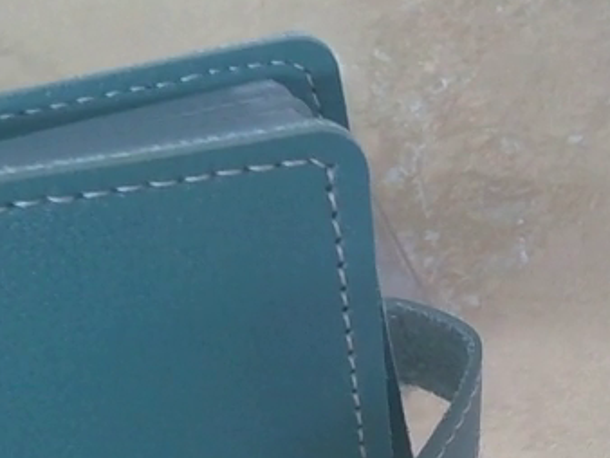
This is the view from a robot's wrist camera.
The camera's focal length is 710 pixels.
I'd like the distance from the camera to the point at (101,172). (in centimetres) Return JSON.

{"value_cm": 6.8}

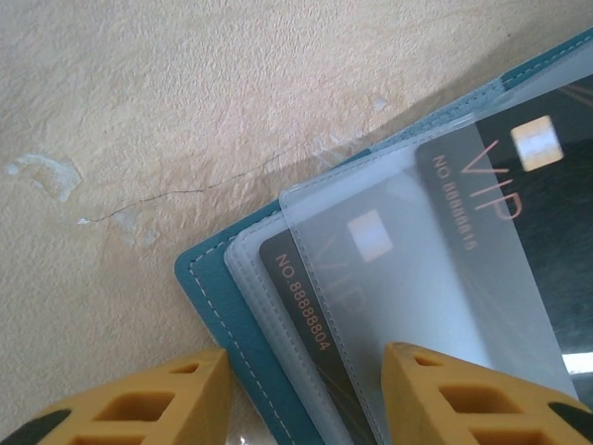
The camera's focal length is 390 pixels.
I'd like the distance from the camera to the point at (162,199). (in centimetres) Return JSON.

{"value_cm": 9.3}

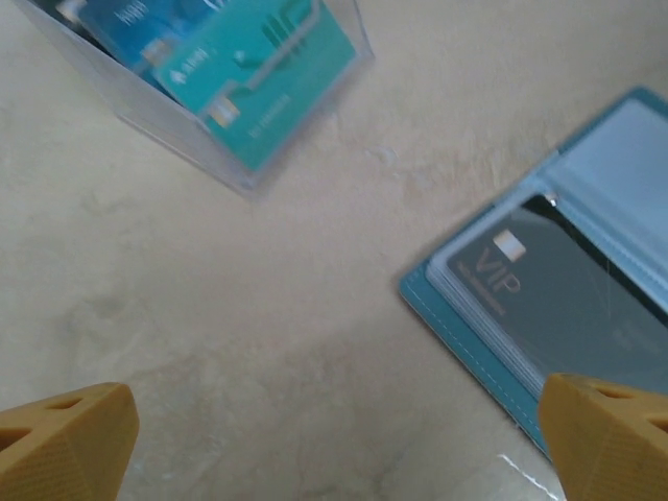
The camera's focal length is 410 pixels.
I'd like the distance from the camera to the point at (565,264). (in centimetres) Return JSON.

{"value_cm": 16.4}

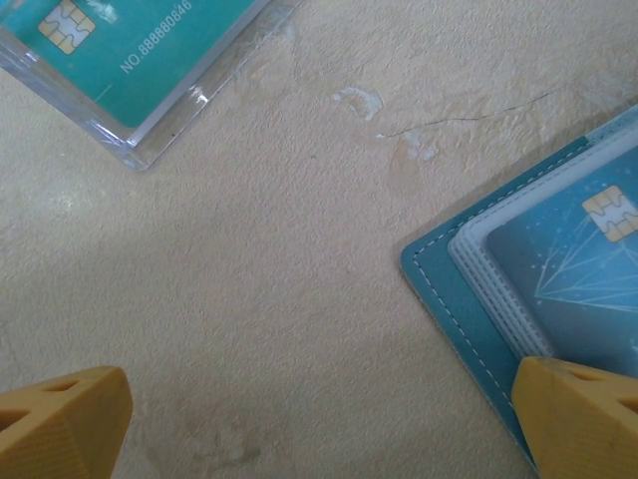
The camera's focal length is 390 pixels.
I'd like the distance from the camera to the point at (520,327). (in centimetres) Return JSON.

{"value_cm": 9.2}

